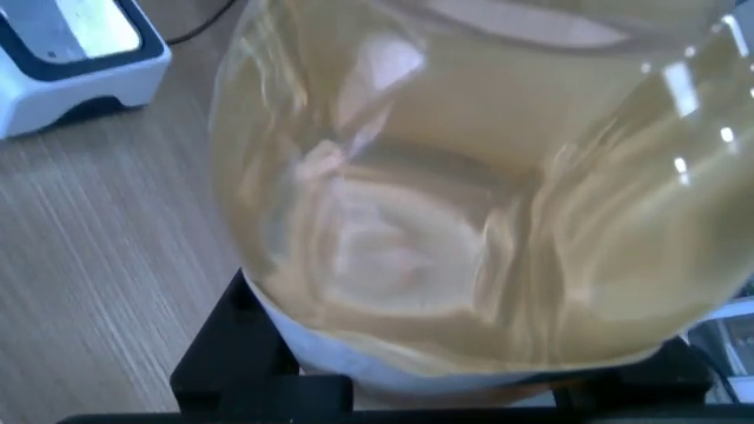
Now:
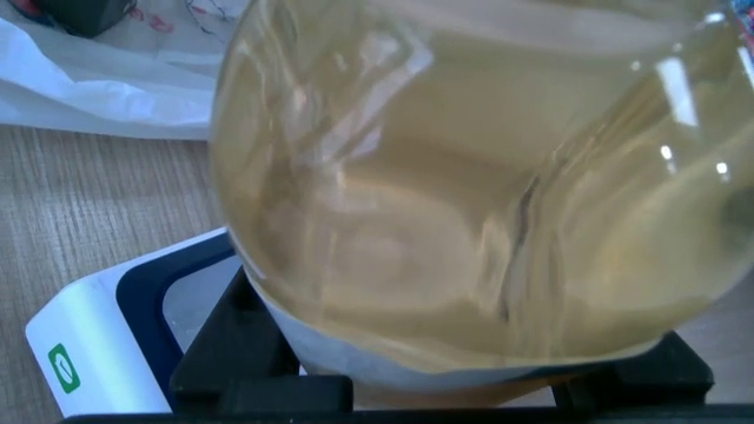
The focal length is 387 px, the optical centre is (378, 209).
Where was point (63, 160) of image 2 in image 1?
out of view
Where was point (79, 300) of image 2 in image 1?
out of view
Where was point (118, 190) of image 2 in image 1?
out of view
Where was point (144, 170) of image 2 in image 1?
out of view
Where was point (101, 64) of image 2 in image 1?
out of view
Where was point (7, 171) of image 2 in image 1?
out of view
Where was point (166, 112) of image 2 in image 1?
out of view
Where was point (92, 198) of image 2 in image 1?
out of view
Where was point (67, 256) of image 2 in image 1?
out of view
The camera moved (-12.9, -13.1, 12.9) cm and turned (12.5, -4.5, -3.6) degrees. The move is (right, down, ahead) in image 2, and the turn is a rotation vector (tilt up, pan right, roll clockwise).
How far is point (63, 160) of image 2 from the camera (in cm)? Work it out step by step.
In image 1: out of view, so can't triangulate
Depth by eye ≈ 19.7 cm
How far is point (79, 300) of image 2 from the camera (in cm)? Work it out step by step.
In image 1: out of view, so can't triangulate
Depth by eye ≈ 13.3 cm
